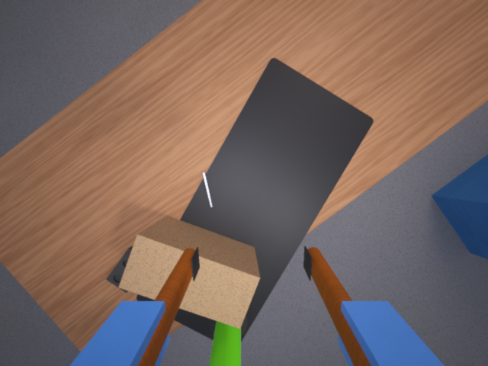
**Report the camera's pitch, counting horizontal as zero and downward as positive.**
about 86°

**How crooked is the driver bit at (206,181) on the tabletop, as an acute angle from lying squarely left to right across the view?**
about 78°

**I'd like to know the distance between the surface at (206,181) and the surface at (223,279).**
about 8.1 inches

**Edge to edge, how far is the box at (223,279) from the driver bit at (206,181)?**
about 2.1 inches

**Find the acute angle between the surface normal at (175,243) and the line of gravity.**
about 89°

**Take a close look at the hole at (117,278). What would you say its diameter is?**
about 0.8 inches

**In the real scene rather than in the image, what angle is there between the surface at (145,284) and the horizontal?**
about 0°

